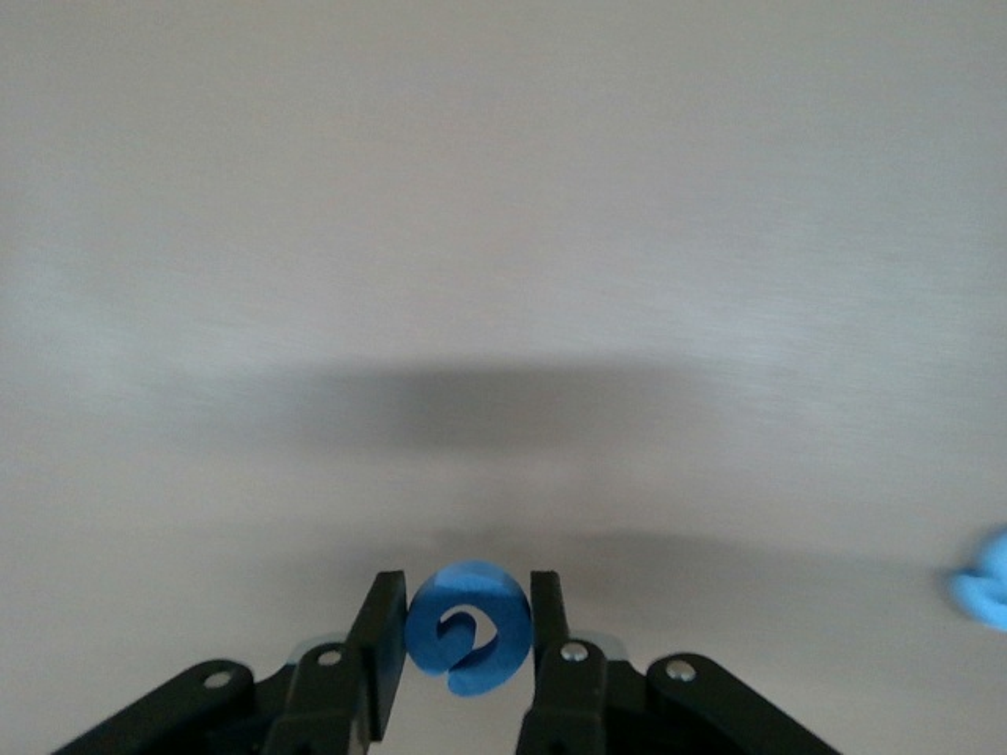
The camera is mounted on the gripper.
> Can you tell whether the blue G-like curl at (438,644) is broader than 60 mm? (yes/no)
no
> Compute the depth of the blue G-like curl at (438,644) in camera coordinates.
about 141 mm
